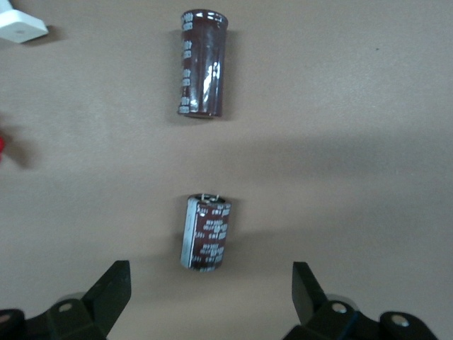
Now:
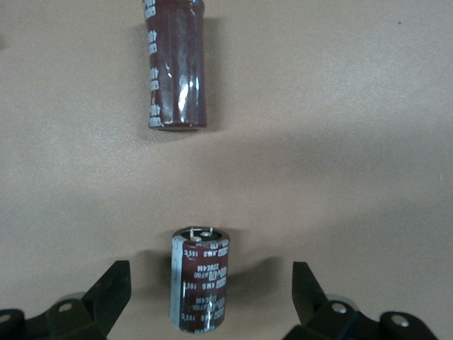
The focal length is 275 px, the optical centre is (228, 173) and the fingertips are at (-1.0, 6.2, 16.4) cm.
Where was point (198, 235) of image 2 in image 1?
[207, 199]
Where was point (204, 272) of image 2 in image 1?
[211, 225]
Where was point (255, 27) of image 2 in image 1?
[265, 41]
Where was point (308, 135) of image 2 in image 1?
[299, 130]
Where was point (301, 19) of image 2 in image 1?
[302, 38]
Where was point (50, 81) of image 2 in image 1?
[99, 69]
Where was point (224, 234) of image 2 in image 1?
[227, 200]
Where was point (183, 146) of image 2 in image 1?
[200, 130]
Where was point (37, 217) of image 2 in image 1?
[79, 176]
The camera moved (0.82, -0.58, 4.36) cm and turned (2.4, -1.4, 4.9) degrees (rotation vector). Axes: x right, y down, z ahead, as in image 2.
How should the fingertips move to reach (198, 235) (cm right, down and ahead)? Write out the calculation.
Match in image 1: (207, 199)
Lens distortion: small
With the camera's turn undone = (207, 199) rotated by (-2.4, 1.4, -4.9) degrees = (216, 212)
Disparity in y = 212 - 235 = -23 px
Pixels from centre = 212 - 173 = 39 px
Depth = (focal length * move down - pixels from centre * move ahead) / disparity = (275 * (-0.58) - 39 * 4.36) / (-23) = (-159.5 - 170.04) / (-23) = -329.54 / (-23) = 14.3 cm
Right of the camera = (x - centre x) * depth / focal length = (198 - 228) * 14.3 / 275 = -1.6 cm
Down from the camera = (y - centre y) * depth / focal length = (235 - 173) * 14.3 / 275 = 3.2 cm
Offset = (right, down, depth) - fingertips = (-1.6, 3.2, 14.3) - (-1.0, 6.2, 16.4) = (-0.6, -3.0, -2.1) cm
Would closing now pinch that exact spot? no
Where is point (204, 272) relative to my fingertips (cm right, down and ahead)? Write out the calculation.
Match in image 1: (211, 225)
Lens distortion: small
With the camera's turn undone = (211, 225) rotated by (-2.4, 1.4, -4.9) degrees = (223, 238)
Disparity in y = 238 - 272 = -34 px
Pixels from centre = 238 - 173 = 65 px
Depth = (focal length * move down - pixels from centre * move ahead) / disparity = (275 * (-0.58) - 65 * 4.36) / (-34) = (-159.5 - 283.4) / (-34) = -442.9 / (-34) = 13.0 cm
Right of the camera = (x - centre x) * depth / focal length = (204 - 228) * 13.0 / 275 = -1.1 cm
Down from the camera = (y - centre y) * depth / focal length = (272 - 173) * 13.0 / 275 = 4.7 cm
Offset = (right, down, depth) - fingertips = (-1.1, 4.7, 13.0) - (-1.0, 6.2, 16.4) = (-0.1, -1.5, -3.4) cm
Would closing now pinch that exact spot? no
